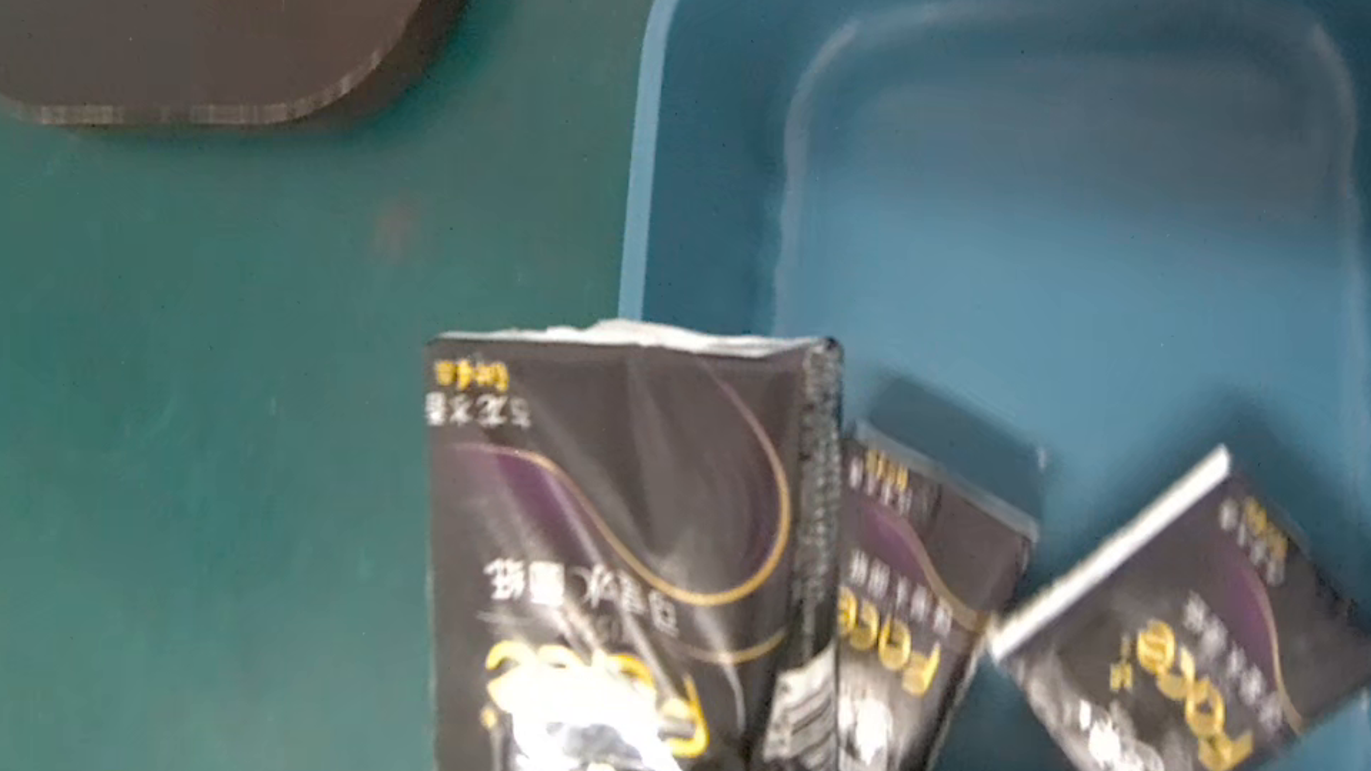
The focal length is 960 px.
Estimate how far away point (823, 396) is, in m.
0.103
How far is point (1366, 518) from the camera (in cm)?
20.5
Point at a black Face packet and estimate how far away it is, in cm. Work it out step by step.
Position in the image: (1196, 648)
Endpoints: (1065, 751), (1307, 558)
Size in pixels = sqrt((1307 - 1065)**2 + (751 - 558)**2) = 310 px
True size ~ 6.0 cm
Depth = focal length * true size / size in pixels = 960 * 6.0 / 310 = 18.6 cm
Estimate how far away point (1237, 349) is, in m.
0.219
